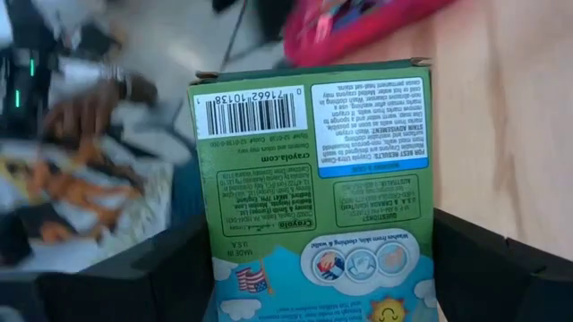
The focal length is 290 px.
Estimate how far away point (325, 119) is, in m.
0.083
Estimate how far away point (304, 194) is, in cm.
8.3
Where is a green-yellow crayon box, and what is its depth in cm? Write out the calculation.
Position in the image: (315, 134)
Opposite edges: (204, 196), (431, 190)
Size in the image = √((431 − 204)² + (196 − 190)²) = 227 px
Actual size ≈ 6.6 cm
Depth = focal length × actual size ÷ size in the image = 290 × 6.6 ÷ 227 = 8.4 cm
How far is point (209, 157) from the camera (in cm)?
8.2
